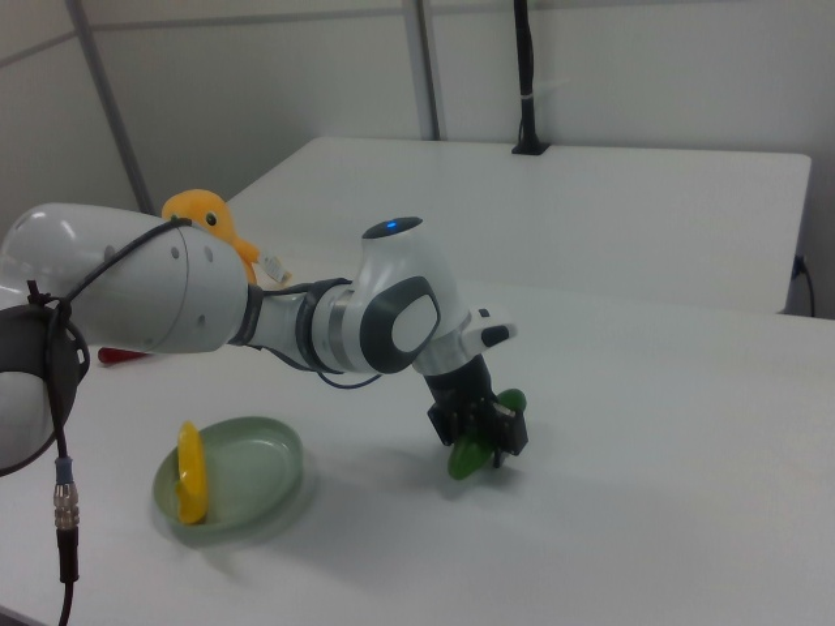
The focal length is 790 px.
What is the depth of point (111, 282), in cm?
56.8
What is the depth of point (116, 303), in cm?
57.5
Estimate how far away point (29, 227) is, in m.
0.557
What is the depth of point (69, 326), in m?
0.536
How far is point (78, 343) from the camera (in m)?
0.545
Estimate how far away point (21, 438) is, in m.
0.496
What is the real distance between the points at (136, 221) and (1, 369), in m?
0.163
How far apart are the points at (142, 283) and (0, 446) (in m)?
0.151
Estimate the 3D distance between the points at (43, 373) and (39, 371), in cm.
0.3
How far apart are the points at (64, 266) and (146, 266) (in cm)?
5.8
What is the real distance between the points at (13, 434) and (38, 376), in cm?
3.8
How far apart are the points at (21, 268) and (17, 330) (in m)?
0.067
